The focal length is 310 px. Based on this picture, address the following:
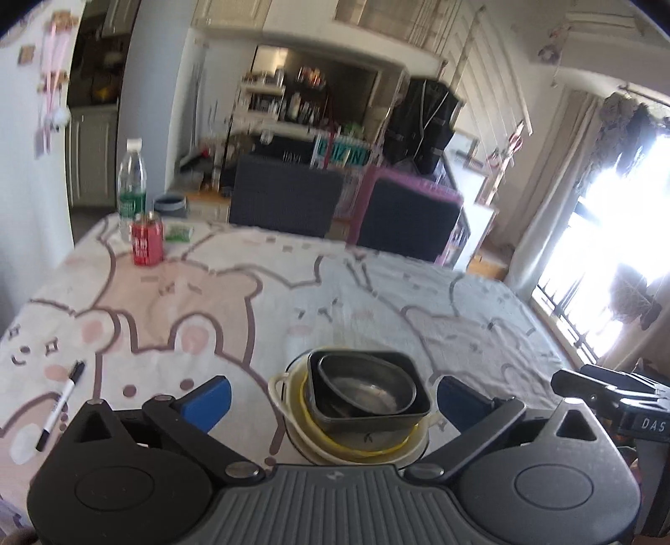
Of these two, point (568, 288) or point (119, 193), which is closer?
point (119, 193)

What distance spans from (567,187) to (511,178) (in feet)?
2.058

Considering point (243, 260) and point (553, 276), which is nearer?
point (243, 260)

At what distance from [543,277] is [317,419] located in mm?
3293

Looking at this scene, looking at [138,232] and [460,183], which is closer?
[138,232]

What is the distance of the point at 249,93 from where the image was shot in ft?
5.791

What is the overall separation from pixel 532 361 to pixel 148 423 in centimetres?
78.8

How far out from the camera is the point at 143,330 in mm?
427

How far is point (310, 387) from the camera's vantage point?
335mm

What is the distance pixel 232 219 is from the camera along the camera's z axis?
3.511 ft

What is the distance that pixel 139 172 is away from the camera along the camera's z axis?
499mm

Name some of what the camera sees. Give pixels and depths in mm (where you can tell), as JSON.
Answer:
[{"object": "red can", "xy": [147, 242], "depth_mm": 512}, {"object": "water bottle", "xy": [132, 185]}, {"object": "bear-print tablecloth", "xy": [344, 293], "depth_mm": 651}, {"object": "black marker", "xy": [60, 404]}, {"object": "round steel bowl", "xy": [365, 383], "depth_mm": 381}, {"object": "dark square dish", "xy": [401, 412], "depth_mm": 322}]

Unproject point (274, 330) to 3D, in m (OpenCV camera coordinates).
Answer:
(-0.099, 0.041, 0.513)

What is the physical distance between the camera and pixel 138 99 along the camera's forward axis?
4.835 feet

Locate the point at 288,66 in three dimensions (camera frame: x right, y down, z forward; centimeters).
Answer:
(-34.7, -182.1, 185.6)

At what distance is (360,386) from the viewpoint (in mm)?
380

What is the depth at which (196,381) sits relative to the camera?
392 millimetres

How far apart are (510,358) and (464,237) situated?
85.17 inches
